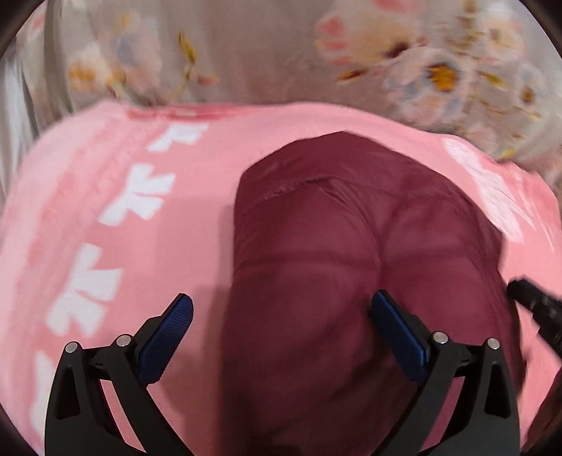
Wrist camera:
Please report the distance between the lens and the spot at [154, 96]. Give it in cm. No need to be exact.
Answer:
The spot at [154, 96] is at a depth of 34 centimetres.
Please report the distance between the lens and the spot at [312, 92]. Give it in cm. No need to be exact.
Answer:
The spot at [312, 92] is at a depth of 34 centimetres.
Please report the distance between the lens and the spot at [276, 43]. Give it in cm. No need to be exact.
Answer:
The spot at [276, 43] is at a depth of 26 centimetres.
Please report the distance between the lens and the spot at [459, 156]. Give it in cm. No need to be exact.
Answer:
The spot at [459, 156] is at a depth of 34 centimetres.
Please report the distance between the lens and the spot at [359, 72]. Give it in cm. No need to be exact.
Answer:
The spot at [359, 72] is at a depth of 29 centimetres.
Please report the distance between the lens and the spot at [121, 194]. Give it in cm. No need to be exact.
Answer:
The spot at [121, 194] is at a depth of 24 centimetres.
